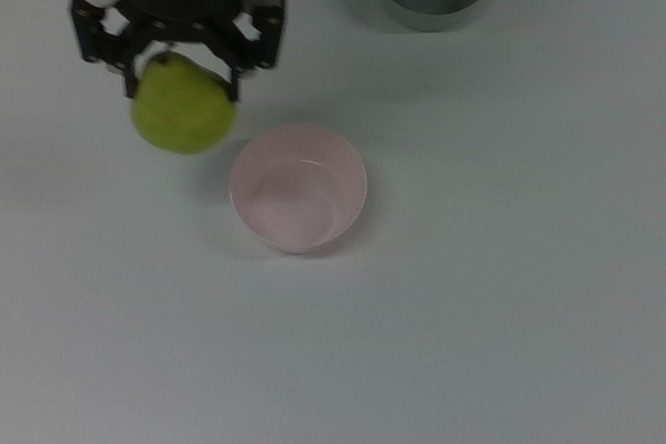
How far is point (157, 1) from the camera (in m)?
0.603
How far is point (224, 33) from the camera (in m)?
0.686
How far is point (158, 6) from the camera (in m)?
0.605
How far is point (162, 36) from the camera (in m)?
0.668
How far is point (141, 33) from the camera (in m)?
0.657
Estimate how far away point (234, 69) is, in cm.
69.9
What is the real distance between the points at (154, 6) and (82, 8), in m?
0.064
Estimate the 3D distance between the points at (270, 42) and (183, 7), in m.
0.085
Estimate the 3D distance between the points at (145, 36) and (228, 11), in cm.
5.9
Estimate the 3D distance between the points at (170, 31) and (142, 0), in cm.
5.8
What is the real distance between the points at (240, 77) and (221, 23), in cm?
6.5
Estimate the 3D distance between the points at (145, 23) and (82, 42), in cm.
5.2
